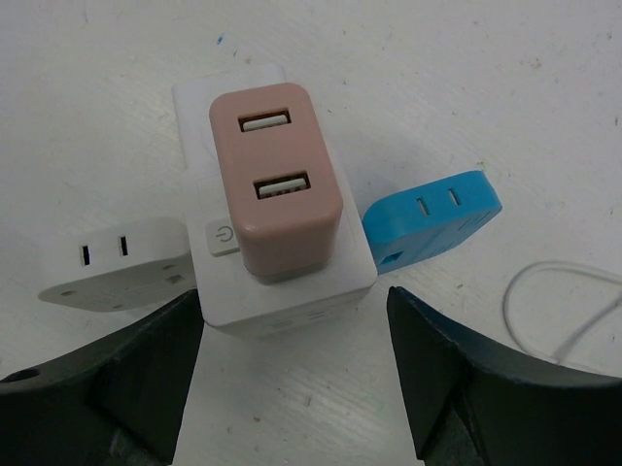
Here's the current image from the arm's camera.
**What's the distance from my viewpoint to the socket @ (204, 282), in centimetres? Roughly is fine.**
12 centimetres

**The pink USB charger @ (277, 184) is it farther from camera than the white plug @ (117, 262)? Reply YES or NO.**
NO

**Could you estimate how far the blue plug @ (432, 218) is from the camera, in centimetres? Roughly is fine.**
13 centimetres

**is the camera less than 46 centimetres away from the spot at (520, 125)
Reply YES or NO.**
YES

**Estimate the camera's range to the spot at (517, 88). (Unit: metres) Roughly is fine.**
0.22 metres

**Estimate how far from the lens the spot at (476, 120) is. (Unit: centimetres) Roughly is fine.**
21 centimetres

